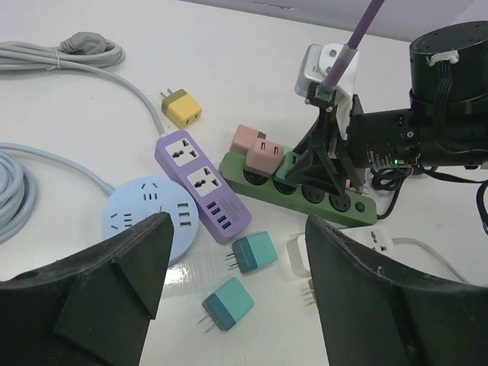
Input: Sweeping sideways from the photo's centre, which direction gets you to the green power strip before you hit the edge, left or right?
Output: right
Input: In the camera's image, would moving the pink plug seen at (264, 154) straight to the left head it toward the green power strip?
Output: no
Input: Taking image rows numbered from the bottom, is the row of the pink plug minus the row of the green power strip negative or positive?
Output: positive
